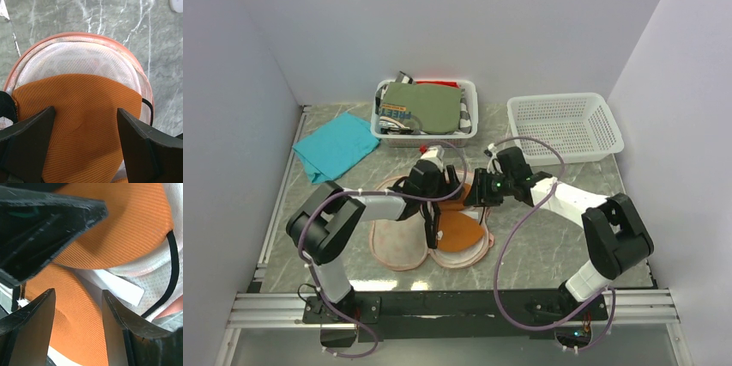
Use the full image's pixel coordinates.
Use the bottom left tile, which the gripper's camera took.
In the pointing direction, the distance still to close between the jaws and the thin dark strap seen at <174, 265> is 11 mm.
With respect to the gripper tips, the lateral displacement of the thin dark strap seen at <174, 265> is 70 mm right.
